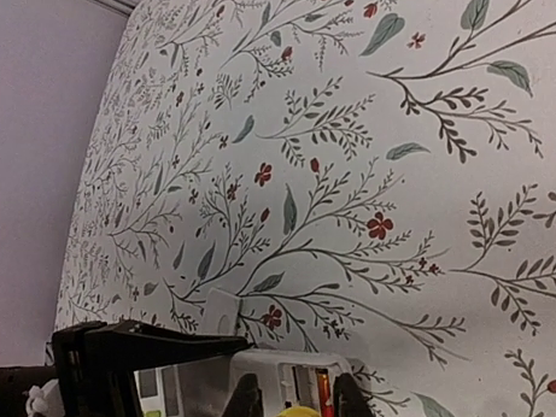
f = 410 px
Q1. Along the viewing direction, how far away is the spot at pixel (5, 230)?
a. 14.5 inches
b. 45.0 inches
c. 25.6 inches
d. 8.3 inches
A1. c. 25.6 inches

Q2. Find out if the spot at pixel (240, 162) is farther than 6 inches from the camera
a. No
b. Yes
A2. b. Yes

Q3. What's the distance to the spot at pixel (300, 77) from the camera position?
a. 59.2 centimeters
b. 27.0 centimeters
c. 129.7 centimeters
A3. b. 27.0 centimeters

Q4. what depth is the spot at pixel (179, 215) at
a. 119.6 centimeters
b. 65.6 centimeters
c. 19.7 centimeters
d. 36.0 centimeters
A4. d. 36.0 centimeters

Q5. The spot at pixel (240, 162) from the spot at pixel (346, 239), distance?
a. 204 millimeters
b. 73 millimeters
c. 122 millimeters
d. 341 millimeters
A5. c. 122 millimeters

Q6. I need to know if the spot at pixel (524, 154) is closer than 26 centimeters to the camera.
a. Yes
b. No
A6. a. Yes

